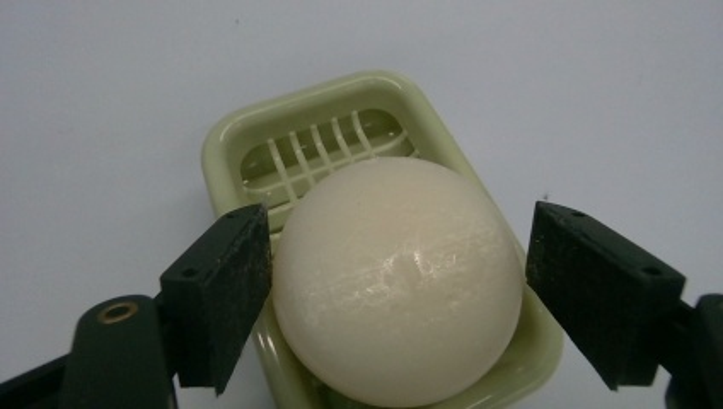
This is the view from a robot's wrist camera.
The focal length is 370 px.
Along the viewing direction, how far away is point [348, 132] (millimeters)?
150

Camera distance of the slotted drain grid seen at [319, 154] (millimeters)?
146

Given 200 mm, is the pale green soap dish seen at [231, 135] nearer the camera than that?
yep

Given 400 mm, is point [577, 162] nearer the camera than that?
yep

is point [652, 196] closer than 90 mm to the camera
nope

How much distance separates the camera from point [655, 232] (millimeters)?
153

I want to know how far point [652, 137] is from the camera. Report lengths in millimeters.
172

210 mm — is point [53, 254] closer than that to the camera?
yep

